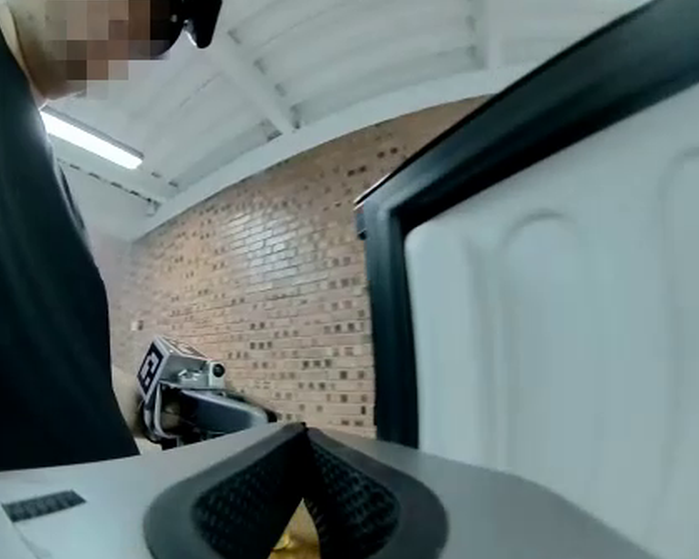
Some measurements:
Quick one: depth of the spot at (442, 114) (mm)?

Roughly 1393mm from the viewpoint.

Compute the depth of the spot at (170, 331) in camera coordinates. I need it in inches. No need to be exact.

It's about 71in away.

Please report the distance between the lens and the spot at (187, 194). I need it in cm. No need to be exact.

The depth is 201cm.

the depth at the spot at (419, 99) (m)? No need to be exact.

It's roughly 1.46m from the lens.

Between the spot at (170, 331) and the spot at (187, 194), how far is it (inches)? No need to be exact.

Close to 50in.

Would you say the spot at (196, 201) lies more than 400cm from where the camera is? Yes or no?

no

